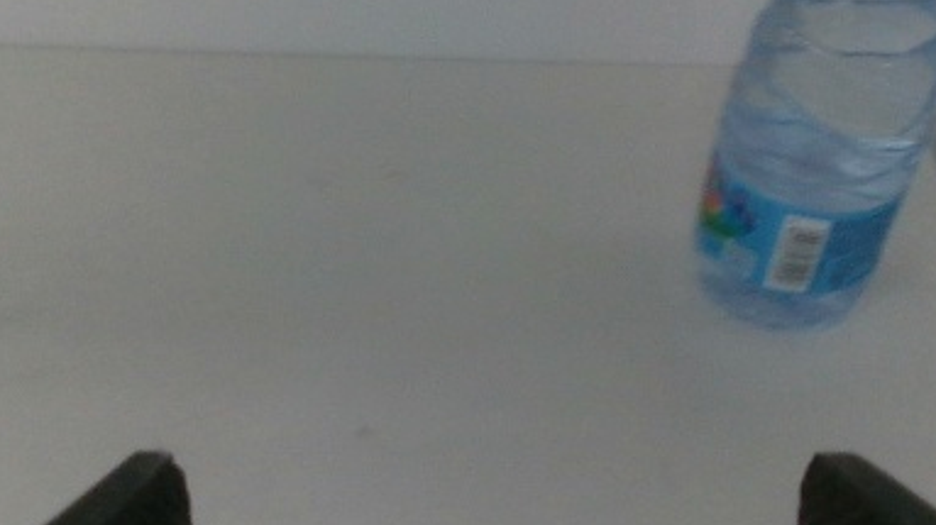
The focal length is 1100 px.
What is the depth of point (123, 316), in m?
0.401
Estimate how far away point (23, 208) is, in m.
0.442
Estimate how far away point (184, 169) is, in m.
0.463
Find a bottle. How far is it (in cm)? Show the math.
Position in the image: (834, 96)
Edges: (749, 54), (932, 115)
Apparent span = √((932 - 749)² + (115 - 54)²) = 193 px
True span ≈ 5.9 cm
Depth = focal length × true span / apparent span = 1100 × 5.9 / 193 = 33.6 cm
